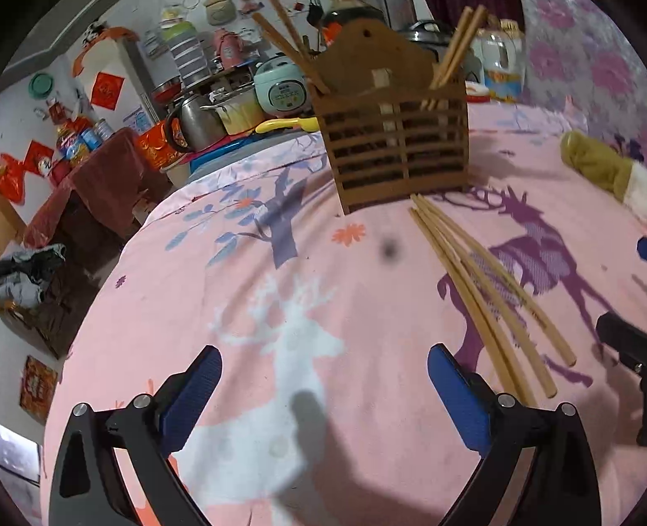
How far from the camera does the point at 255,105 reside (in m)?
0.733

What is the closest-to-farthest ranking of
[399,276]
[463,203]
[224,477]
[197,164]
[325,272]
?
[224,477] < [399,276] < [325,272] < [463,203] < [197,164]

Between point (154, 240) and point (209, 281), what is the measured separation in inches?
8.26

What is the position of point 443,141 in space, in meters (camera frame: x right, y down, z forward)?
(0.114, -0.117, 0.206)

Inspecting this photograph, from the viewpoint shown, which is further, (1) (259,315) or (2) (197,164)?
(2) (197,164)

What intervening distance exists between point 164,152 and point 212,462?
6.552 feet

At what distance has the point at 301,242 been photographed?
0.760 ft

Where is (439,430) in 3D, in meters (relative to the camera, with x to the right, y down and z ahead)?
(0.058, 0.084, 0.099)

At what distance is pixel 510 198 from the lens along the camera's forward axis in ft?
0.672

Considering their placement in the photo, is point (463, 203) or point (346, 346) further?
point (463, 203)

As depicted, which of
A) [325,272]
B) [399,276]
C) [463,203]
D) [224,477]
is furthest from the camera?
[463,203]

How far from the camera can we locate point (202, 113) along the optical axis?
71.4 cm

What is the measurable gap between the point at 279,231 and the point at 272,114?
69.4 centimetres

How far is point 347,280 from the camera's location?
187 mm

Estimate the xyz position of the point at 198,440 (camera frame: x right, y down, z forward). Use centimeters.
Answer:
(-8.0, 11.1, 11.8)

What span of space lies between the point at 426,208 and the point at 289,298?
0.147 m

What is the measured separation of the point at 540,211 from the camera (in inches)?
7.11

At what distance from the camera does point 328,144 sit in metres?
0.210

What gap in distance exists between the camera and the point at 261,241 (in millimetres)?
246

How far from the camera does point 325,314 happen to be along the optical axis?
17.0 centimetres

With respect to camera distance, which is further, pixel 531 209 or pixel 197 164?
pixel 197 164

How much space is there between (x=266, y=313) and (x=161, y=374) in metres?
0.104

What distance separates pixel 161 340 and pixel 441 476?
231 mm
